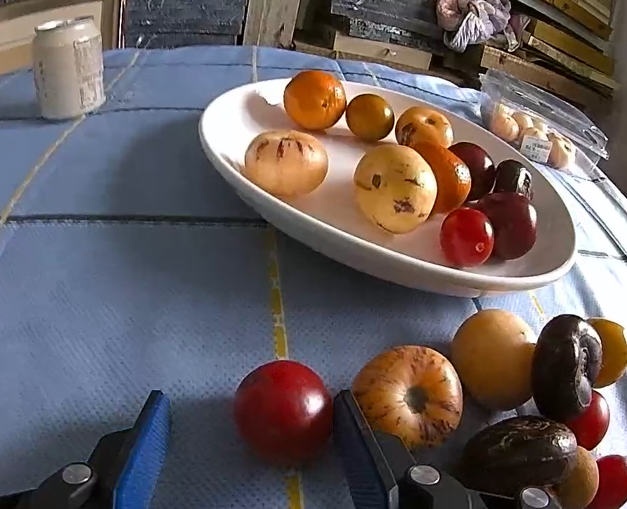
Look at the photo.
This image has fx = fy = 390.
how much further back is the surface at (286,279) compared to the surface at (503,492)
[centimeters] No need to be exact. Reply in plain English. I'd say 8 centimeters.
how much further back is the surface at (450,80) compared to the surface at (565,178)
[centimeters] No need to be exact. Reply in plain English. I'd say 87 centimeters.
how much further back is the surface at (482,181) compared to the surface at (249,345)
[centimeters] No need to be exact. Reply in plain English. I'd say 9 centimeters.
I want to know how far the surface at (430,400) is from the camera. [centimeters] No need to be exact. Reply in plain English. Estimated at 11 centimeters.
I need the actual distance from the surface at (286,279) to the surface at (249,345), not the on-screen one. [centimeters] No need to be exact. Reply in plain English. Straight line: 4 centimeters.
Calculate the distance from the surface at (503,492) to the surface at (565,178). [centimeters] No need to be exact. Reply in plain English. I get 43 centimeters.
